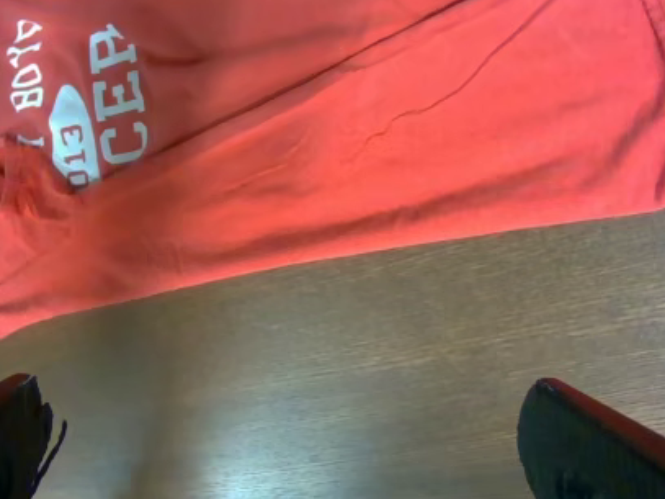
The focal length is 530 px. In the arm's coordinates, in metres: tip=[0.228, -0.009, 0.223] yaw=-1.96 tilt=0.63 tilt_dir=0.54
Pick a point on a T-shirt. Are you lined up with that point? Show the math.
T-shirt: at (242, 95)
Going straight down, the gripper lands at: (495, 248)
Offset right in the image ~ -0.169 m
Offset up in the image ~ 0.095 m
Image right, in the arm's axes = (cos(yaw), sin(yaw)) = (cos(-1.96), sin(-1.96)) = (-0.379, -0.925)
Image up, in the arm's axes = (-sin(yaw), cos(yaw)) = (0.925, -0.379)
Move = offset right * image right + offset up * image up = -0.169 * (-0.379, -0.925) + 0.095 * (0.925, -0.379) = (0.152, 0.120) m
Goal = tip + move = (0.228, -0.009) + (0.152, 0.120) = (0.380, 0.111) m
Distance to move = sqrt(0.152**2 + 0.120**2) = 0.194 m
Lined up (within 0.02 m)? 0.194 >= 0.02, so no
